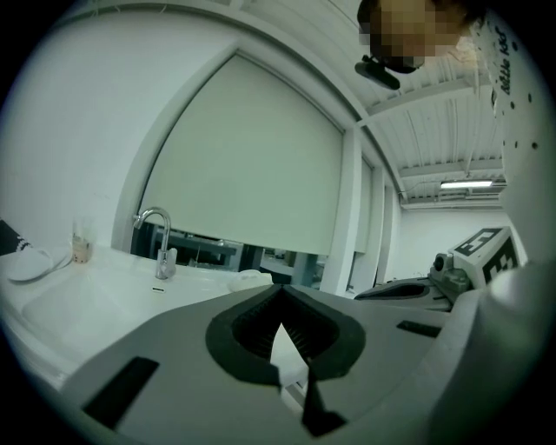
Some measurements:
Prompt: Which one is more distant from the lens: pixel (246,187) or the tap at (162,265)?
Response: That would be pixel (246,187).

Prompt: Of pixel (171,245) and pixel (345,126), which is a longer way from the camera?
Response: Pixel (345,126) is further away.

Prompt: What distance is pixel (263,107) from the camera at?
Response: Depth: 84.2 centimeters.

